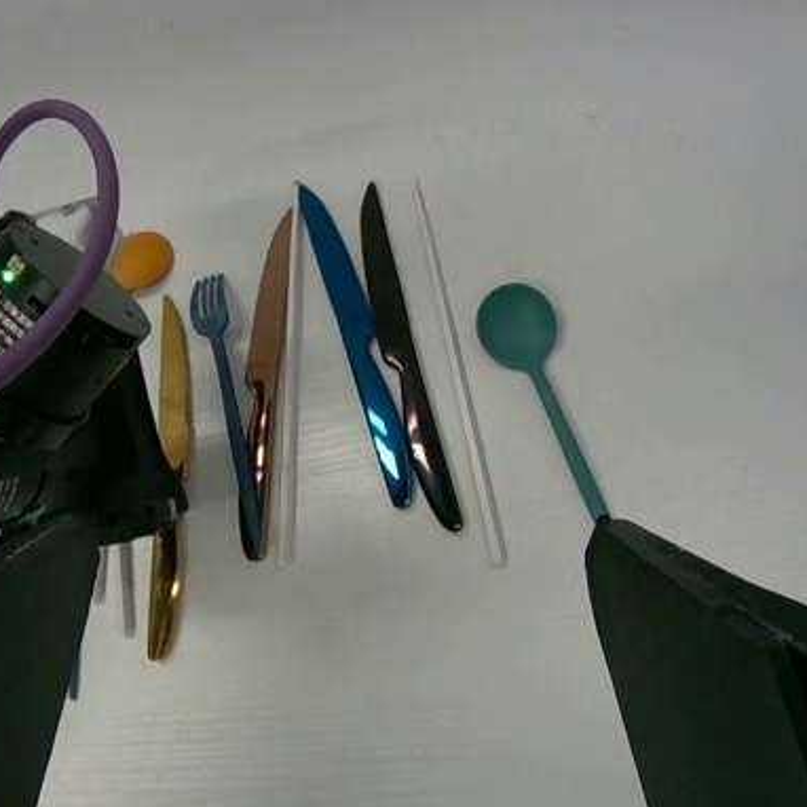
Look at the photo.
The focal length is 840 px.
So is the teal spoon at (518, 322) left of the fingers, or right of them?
With the gripper as reference, the teal spoon at (518, 322) sits to the right.
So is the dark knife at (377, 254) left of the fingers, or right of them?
With the gripper as reference, the dark knife at (377, 254) sits to the right.
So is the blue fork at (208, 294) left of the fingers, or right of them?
With the gripper as reference, the blue fork at (208, 294) sits to the left.
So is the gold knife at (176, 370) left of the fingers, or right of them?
With the gripper as reference, the gold knife at (176, 370) sits to the left.
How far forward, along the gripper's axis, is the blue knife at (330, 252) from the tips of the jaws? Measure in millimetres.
Counting only the direction the gripper points, the blue knife at (330, 252) is ahead of the jaw tips by 315 millimetres.
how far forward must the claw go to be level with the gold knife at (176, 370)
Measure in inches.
The approach-axis offset between the TCP and the gold knife at (176, 370) is 10.3 inches.
